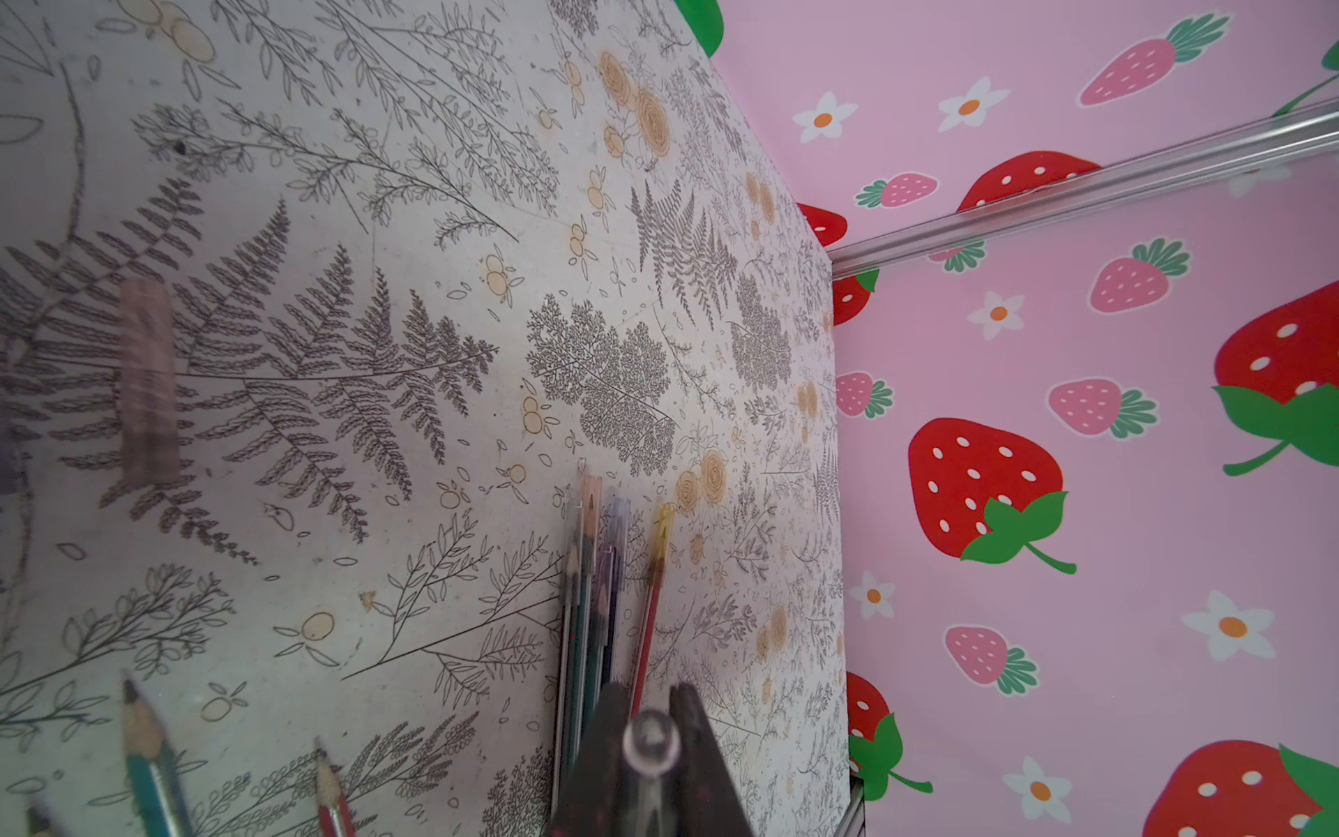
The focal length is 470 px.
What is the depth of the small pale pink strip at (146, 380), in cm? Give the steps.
Actual size ≈ 4.8 cm
Opposite edges: (143, 278), (150, 484)
Size in pixels = √((150 − 143)² + (484 − 278)²) = 206 px
Distance from the camera = focal length × actual size / size in pixels = 470 × 4.8 / 206 = 11.0 cm
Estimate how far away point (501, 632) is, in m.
0.194
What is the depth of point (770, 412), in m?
0.455
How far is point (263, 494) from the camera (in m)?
0.134
